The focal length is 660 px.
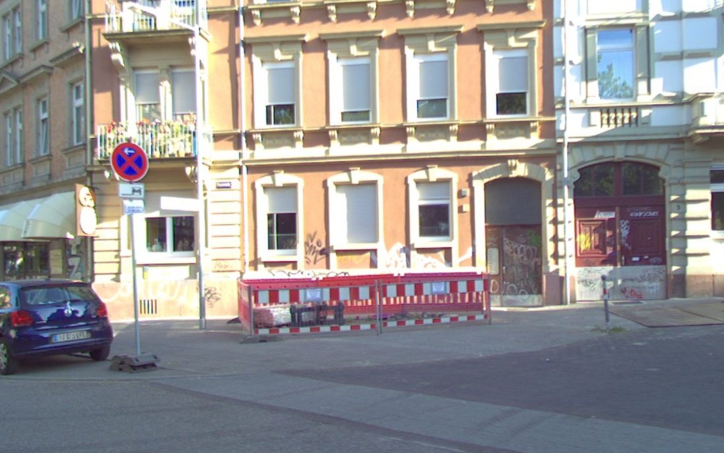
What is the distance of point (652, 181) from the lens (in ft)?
63.2

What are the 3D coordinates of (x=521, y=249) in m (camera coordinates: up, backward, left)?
(-0.63, -18.09, -4.48)

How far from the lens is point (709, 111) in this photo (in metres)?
16.6

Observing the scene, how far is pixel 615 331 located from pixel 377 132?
8897 millimetres

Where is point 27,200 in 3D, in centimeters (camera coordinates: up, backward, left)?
(83, -2325, 1155)

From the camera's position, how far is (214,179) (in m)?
19.1

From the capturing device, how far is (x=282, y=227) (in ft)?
76.8

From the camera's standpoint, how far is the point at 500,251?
18.1 meters

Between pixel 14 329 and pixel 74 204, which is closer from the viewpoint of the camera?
pixel 14 329

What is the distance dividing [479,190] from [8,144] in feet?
58.8

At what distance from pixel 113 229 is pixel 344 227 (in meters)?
6.74

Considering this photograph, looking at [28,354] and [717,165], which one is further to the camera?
[717,165]

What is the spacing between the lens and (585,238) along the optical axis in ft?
58.5

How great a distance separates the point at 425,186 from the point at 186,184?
689cm

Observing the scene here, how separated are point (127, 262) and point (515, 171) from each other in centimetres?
1138

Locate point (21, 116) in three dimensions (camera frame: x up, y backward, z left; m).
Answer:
(3.73, -23.72, 11.91)

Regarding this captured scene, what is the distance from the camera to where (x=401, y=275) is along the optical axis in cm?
1819

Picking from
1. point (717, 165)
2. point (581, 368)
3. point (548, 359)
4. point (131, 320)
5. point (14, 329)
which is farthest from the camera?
point (131, 320)

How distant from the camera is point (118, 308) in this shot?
18867 millimetres

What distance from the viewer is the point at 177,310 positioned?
18943 millimetres

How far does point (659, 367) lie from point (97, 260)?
52.9 feet

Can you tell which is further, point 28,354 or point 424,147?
point 424,147

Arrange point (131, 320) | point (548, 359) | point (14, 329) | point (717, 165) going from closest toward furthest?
point (548, 359)
point (14, 329)
point (717, 165)
point (131, 320)
